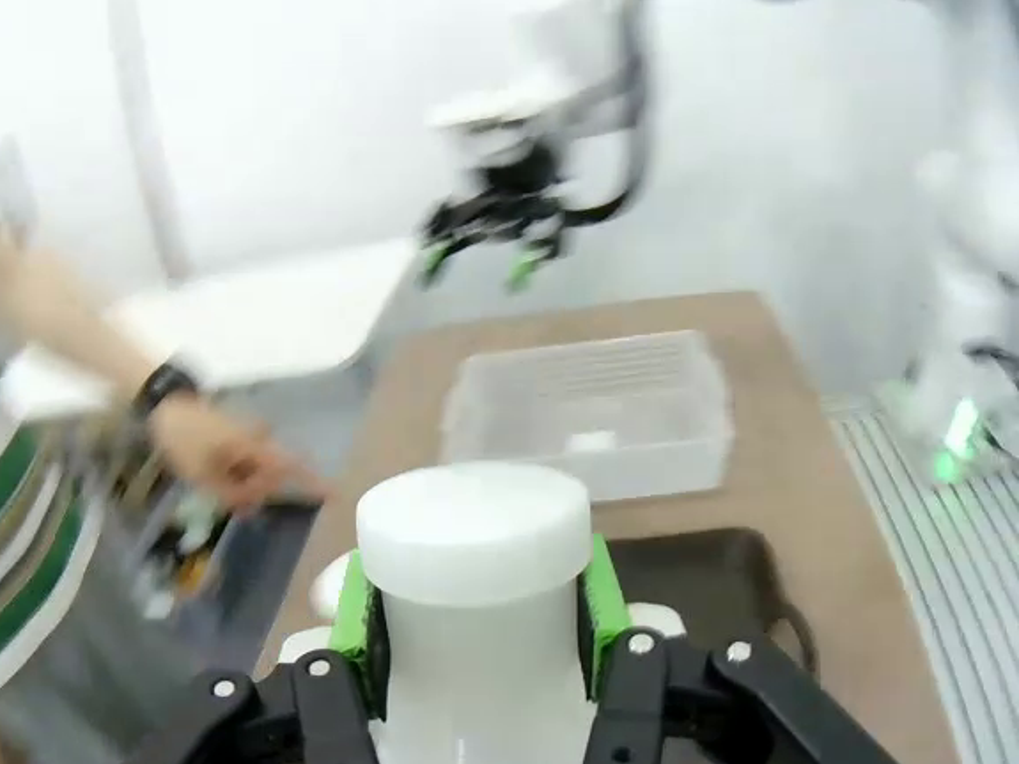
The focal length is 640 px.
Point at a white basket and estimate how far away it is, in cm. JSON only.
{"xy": [622, 413], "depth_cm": 74.8}
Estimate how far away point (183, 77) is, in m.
1.38
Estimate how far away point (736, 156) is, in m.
1.31
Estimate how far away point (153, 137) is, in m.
1.48
